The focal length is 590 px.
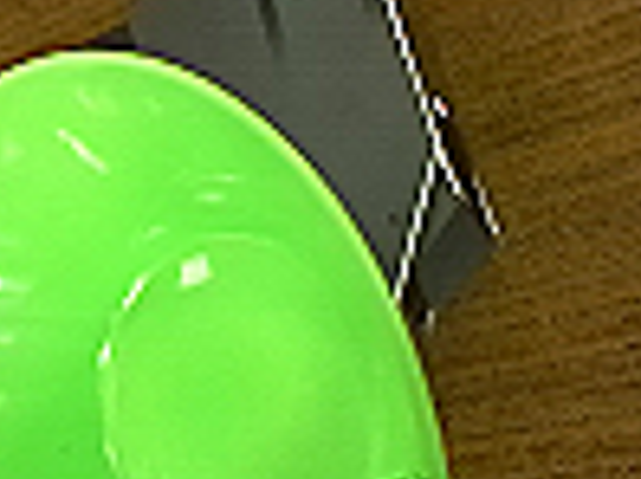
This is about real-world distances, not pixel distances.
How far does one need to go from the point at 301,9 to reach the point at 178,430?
415 mm

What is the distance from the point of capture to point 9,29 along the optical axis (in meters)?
1.01

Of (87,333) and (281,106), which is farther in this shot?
(281,106)

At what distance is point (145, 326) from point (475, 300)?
1.874 feet

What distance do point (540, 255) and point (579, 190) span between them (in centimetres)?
8.4

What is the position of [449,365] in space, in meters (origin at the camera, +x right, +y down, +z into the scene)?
(0.157, 0.153, 0.705)

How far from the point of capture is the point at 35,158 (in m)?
0.17

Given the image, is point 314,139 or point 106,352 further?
point 314,139

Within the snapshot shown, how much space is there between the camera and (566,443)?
0.67 meters

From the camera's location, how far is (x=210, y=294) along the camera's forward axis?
17.6 cm

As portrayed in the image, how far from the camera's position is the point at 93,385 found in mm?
184

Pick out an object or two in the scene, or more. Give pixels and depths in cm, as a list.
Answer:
- green bowl (139, 320): 18.2 cm

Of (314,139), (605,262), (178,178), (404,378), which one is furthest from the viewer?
(605,262)

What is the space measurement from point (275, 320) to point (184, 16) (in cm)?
46.1

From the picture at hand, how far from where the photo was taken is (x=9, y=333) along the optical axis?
0.18 metres

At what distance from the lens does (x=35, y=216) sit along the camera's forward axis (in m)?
0.18

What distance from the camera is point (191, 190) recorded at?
172 millimetres

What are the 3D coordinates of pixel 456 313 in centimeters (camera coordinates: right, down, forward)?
(16.5, 9.1, 70.6)
